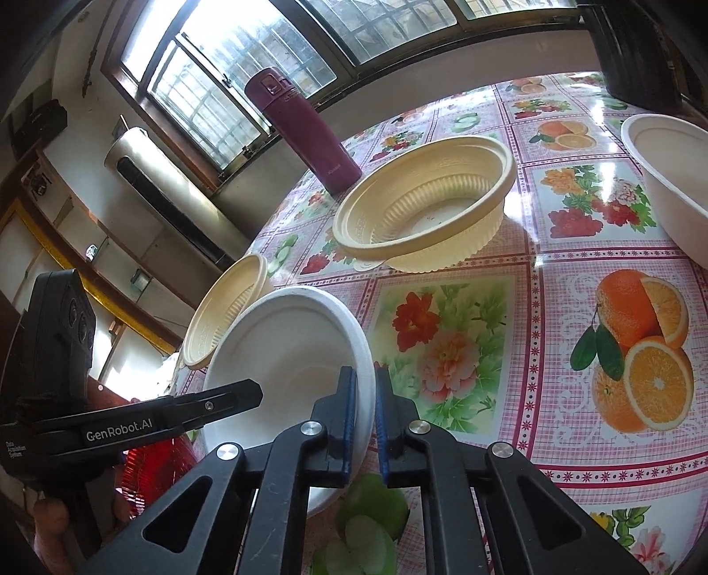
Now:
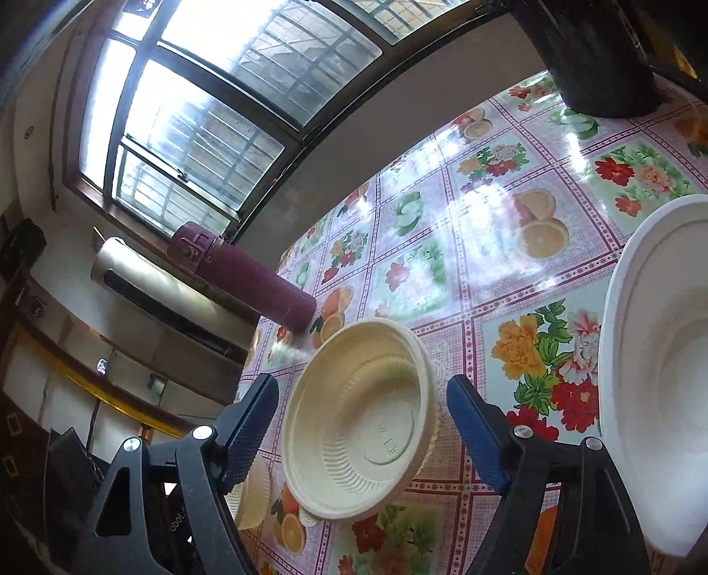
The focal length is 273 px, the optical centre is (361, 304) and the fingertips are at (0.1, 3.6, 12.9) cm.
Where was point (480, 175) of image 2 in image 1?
[532, 109]
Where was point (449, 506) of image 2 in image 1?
[518, 274]
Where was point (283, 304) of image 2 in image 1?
[334, 159]
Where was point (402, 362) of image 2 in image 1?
[468, 183]
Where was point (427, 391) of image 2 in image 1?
[507, 171]
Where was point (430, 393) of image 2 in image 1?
[509, 173]
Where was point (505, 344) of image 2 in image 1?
[551, 179]
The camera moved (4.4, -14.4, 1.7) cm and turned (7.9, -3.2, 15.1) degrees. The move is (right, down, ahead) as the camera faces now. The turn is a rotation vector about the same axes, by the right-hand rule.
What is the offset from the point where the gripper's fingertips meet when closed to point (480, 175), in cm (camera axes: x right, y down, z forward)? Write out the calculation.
Match in image 1: (532, 109)
Lens distortion: too large to triangulate
Estimated depth ~ 25.7 cm
Right of the camera ~ 13.2 cm
Down from the camera ~ -14.3 cm
From the fingertips = (right, down, depth) - fingertips = (13.2, -14.3, 25.7) - (0.1, 3.6, 12.9) = (13.1, -17.9, 12.8) cm
Between the fingers? no
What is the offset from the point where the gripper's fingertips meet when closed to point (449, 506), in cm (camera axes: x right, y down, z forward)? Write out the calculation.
Match in image 1: (518, 274)
Lens distortion: too large to triangulate
Estimated depth ~ 12.3 cm
Right of the camera ~ 5.2 cm
Down from the camera ~ 12.1 cm
From the fingertips = (right, down, depth) - fingertips = (5.2, 12.1, 12.3) - (0.1, 3.6, 12.9) = (5.1, 8.5, -0.6) cm
Between the fingers? no
